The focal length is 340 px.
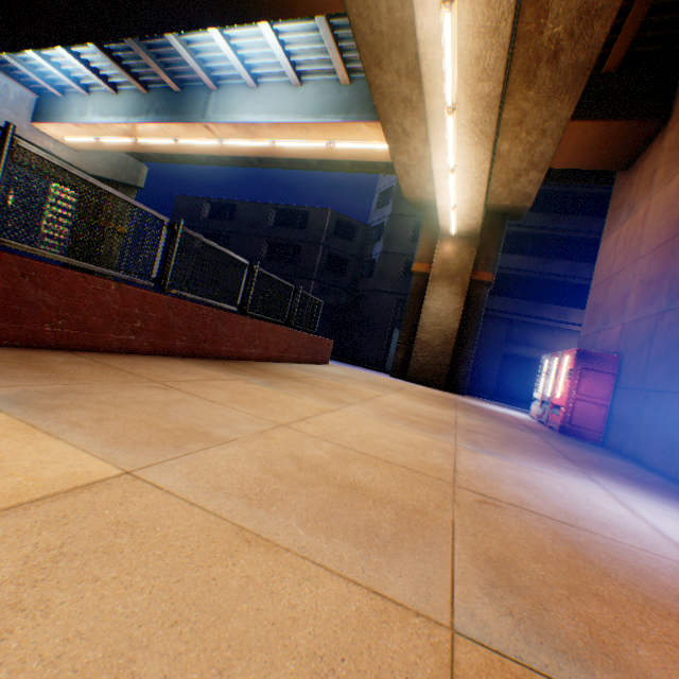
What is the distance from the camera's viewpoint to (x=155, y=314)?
5.08 metres

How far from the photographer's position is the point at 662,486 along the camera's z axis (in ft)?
14.4

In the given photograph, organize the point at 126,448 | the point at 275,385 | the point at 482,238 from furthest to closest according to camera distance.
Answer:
the point at 482,238, the point at 275,385, the point at 126,448

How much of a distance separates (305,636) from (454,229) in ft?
45.8

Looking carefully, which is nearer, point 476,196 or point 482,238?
point 476,196

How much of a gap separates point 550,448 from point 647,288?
14.8ft

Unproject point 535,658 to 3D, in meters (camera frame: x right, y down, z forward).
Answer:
(0.61, 1.00, 1.06)

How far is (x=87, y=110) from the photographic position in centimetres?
1485

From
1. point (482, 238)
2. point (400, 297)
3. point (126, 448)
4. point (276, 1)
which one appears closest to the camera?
point (126, 448)

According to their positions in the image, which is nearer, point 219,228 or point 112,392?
point 112,392

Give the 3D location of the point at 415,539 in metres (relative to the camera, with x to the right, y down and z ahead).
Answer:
(0.36, 0.95, 1.61)

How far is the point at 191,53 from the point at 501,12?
1069 centimetres

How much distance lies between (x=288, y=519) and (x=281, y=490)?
27cm

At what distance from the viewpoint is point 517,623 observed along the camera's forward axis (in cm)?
120

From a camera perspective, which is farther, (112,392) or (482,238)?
(482,238)

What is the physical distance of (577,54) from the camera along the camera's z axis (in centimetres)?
604

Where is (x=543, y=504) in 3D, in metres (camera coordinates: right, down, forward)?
(1.54, 1.24, 2.55)

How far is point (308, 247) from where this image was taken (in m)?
28.4

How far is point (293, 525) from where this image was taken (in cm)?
148

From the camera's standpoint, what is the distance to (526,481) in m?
3.09

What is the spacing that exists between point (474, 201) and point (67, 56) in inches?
619

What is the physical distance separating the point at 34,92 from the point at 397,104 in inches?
723

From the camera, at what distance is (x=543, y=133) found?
26.4ft
